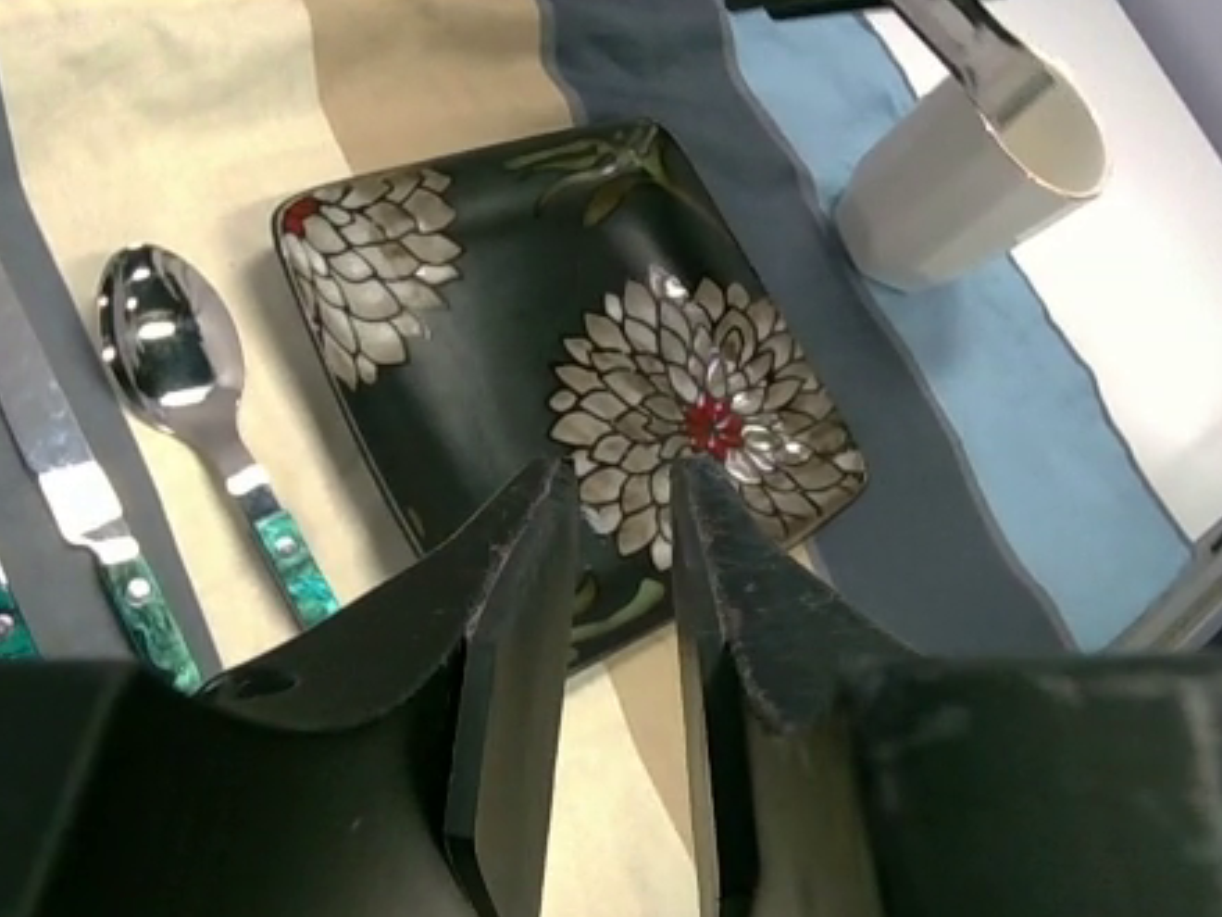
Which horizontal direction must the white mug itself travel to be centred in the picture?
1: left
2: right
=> 1
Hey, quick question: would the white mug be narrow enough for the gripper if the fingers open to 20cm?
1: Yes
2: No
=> 1
